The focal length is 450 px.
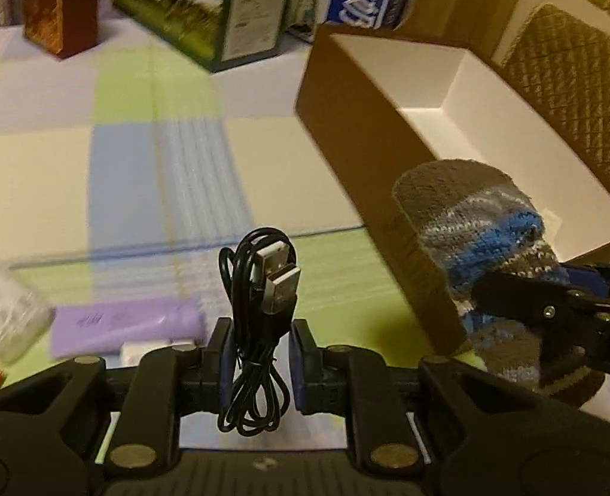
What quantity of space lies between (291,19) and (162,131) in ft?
1.112

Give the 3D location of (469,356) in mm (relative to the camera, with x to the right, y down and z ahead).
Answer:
(141, 92, 354)

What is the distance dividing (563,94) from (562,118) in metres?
0.050

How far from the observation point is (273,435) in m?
0.275

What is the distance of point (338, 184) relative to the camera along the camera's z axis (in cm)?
45.4

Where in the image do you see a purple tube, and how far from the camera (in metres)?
(124, 322), 0.278 metres

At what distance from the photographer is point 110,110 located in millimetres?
439

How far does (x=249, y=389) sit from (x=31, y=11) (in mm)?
577

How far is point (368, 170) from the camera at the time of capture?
0.402 metres

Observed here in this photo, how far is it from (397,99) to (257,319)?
1.623 feet

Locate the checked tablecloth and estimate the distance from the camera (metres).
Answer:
(49, 176), 0.359 metres

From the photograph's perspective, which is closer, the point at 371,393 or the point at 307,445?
the point at 371,393

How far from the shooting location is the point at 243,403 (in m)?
0.137

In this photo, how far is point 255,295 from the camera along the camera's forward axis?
0.148 meters

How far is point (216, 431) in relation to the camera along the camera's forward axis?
266mm

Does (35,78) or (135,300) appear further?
(35,78)

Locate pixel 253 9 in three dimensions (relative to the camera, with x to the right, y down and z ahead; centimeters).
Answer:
(-6.0, -29.6, 49.8)

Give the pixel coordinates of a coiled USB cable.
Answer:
(259, 313)

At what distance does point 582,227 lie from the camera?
17.14 inches

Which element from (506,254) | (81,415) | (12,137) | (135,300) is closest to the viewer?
(81,415)
